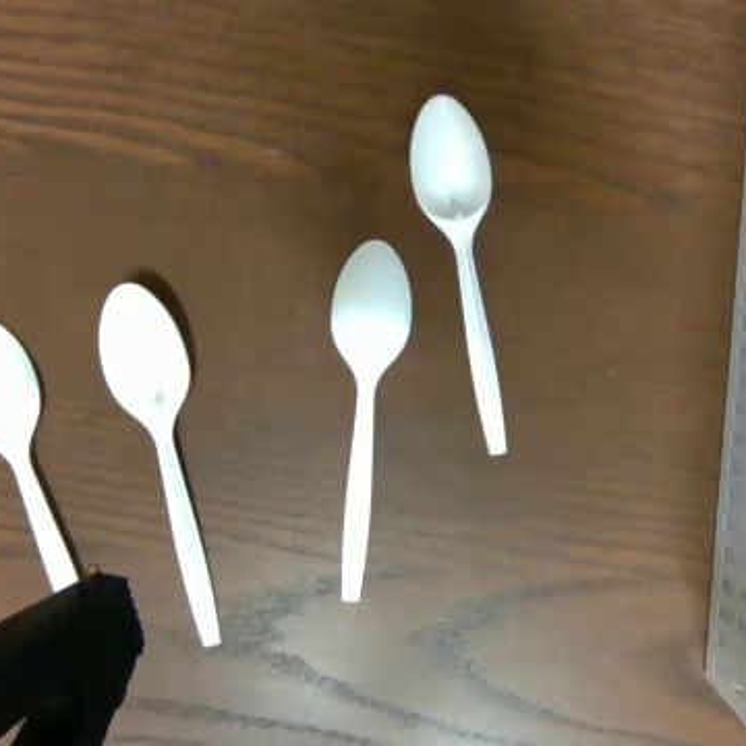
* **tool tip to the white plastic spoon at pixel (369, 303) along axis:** 22.7 centimetres.
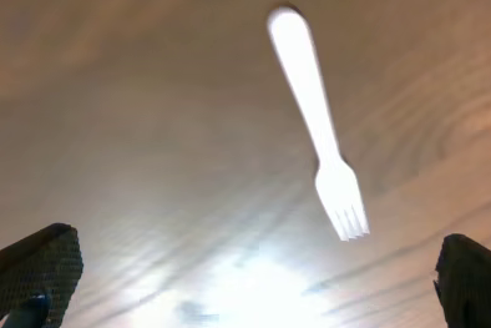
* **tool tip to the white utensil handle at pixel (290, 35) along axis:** 19.2 centimetres.
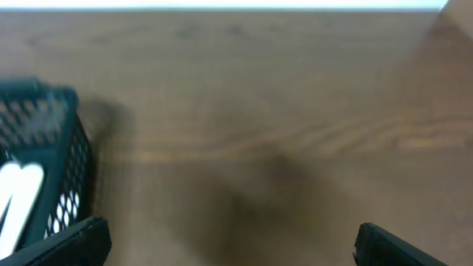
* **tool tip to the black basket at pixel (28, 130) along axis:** 18.9 centimetres.
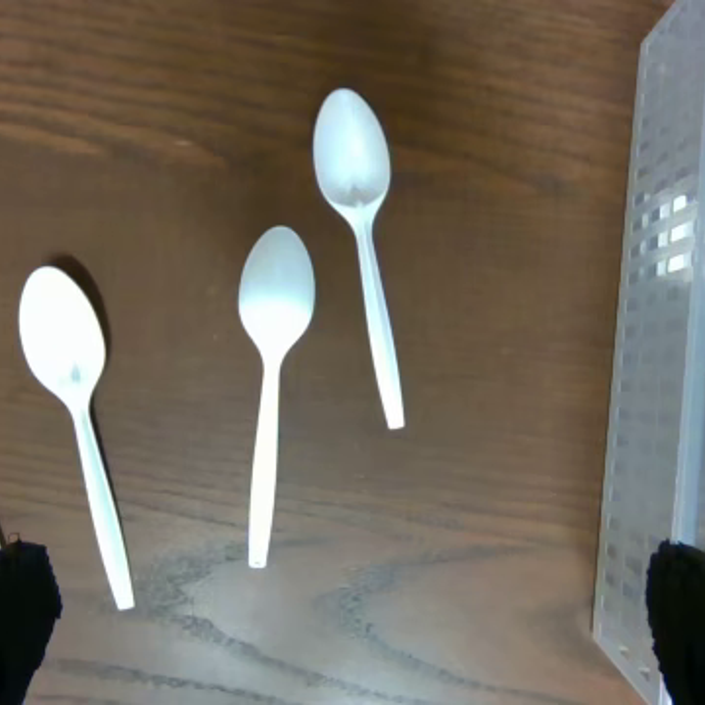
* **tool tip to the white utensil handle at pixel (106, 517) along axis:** 17.2 centimetres.
